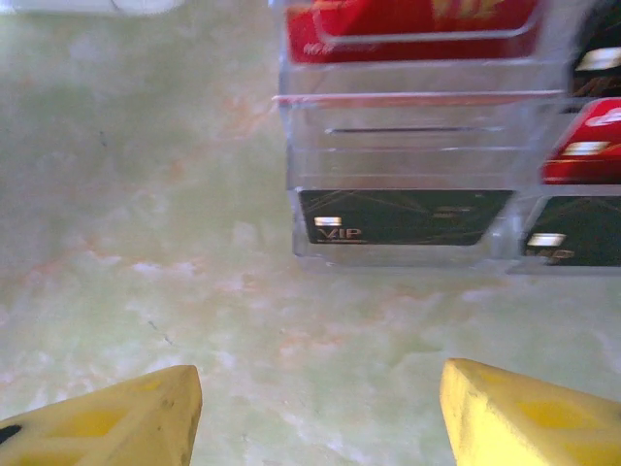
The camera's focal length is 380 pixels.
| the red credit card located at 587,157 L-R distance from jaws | Right by 11 centimetres |
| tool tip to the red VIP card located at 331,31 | 12 centimetres |
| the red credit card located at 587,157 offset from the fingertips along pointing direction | 8 centimetres |
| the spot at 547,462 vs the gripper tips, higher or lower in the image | Lower |
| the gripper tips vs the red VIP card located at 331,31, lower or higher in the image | Lower |
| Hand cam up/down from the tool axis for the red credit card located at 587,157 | Up |
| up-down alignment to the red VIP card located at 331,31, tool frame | Up by 8 centimetres |
